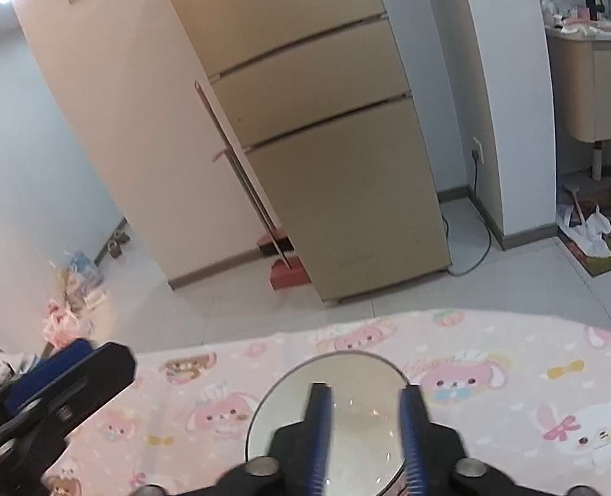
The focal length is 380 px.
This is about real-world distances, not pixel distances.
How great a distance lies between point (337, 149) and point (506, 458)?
38.69 inches

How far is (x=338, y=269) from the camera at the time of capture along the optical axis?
54.05 inches

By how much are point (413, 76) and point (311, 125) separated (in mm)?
658

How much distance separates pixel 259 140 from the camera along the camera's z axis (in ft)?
3.580

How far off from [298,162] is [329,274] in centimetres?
45.6

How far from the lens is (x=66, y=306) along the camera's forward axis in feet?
7.336

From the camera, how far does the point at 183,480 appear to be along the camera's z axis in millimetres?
308

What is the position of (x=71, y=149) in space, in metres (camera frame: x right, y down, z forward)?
(-2.109, -0.934, 2.852)

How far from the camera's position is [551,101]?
98.9cm

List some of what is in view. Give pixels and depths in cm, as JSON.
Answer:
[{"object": "beige fridge", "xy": [313, 103], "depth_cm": 101.5}]

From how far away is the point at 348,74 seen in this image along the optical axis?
960 millimetres

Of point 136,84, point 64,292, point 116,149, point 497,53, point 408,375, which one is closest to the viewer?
point 408,375

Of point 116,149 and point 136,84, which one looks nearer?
point 136,84

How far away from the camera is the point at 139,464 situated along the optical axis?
0.340 meters

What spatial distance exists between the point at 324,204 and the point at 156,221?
40.49 inches

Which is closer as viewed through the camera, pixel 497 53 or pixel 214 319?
pixel 497 53

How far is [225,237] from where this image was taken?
6.131 ft

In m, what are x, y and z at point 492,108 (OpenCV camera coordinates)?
(0.571, -0.464, 1.043)
